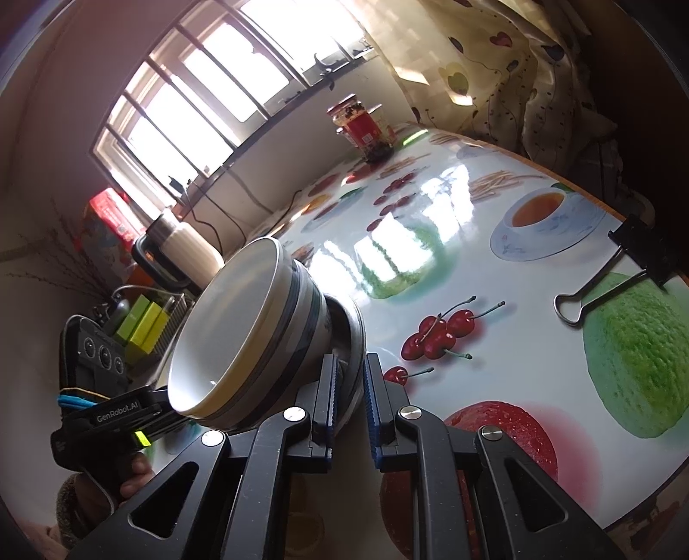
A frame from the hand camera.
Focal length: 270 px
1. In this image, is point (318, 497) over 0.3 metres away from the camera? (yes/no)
No
